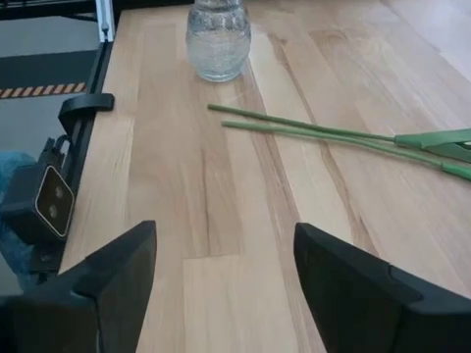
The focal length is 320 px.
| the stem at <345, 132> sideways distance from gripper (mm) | right 133 |
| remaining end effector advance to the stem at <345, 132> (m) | 0.208 |
